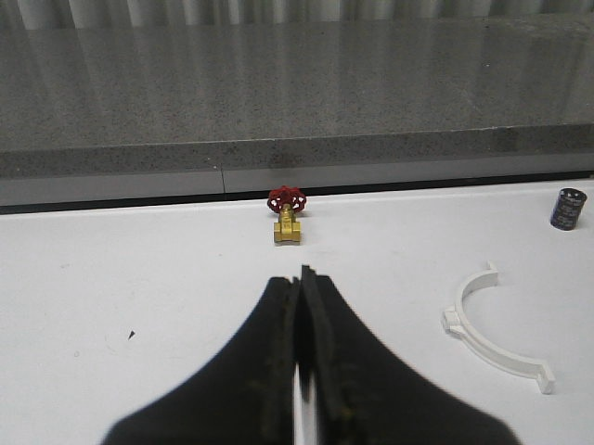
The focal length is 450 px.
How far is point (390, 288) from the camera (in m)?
0.50
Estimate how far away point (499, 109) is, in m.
0.64
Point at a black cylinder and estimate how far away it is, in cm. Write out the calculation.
Position in the image: (570, 201)
Edge pixels: (561, 229), (575, 189)
Apparent size = √((575 − 561)² + (229 − 189)²) = 42 px
Real size ≈ 5.3 cm
Depth = focal length × real size / apparent size = 450 × 5.3 / 42 = 56.8 cm
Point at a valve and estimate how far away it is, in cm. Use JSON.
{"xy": [288, 201], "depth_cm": 59.5}
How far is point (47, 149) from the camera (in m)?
0.58
